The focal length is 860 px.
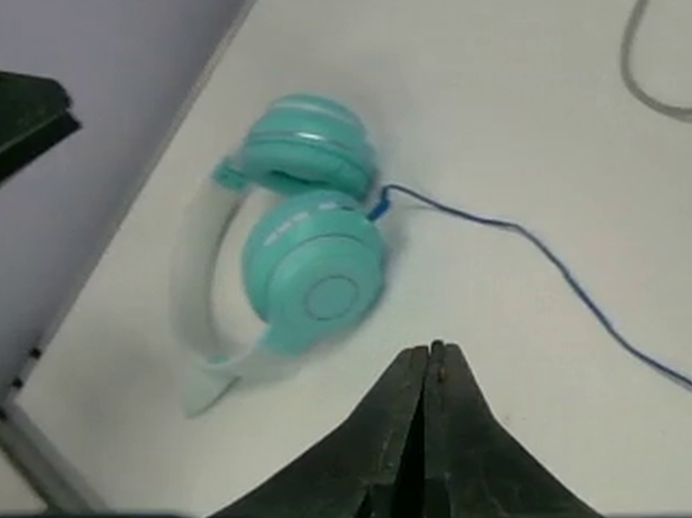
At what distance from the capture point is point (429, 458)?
0.09 metres

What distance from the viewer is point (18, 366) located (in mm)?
826

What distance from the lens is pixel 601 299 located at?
43.8cm

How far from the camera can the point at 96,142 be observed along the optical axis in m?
0.81

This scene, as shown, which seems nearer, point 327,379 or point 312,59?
point 327,379

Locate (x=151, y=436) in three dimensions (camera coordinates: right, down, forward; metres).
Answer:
(-0.134, 0.124, 0.623)

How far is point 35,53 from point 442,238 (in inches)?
16.46

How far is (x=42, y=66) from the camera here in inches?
29.75

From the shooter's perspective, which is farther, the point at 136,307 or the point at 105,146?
the point at 105,146

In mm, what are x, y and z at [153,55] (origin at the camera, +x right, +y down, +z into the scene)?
(-173, -185, 809)

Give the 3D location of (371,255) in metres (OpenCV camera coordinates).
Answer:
(0.016, -0.002, 0.511)

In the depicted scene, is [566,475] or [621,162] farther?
[621,162]

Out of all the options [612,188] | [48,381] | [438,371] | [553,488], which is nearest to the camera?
[553,488]

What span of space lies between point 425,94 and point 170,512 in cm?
32.4

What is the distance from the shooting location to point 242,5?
821 millimetres

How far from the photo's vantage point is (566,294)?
453 millimetres

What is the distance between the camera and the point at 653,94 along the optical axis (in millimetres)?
466

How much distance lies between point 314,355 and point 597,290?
194 mm

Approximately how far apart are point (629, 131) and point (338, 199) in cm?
17.3

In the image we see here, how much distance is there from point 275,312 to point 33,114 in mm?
185

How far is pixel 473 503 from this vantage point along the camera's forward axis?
80 mm

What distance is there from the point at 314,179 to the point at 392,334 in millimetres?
111

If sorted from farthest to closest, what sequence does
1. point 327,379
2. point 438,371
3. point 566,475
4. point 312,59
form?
point 312,59 → point 327,379 → point 566,475 → point 438,371
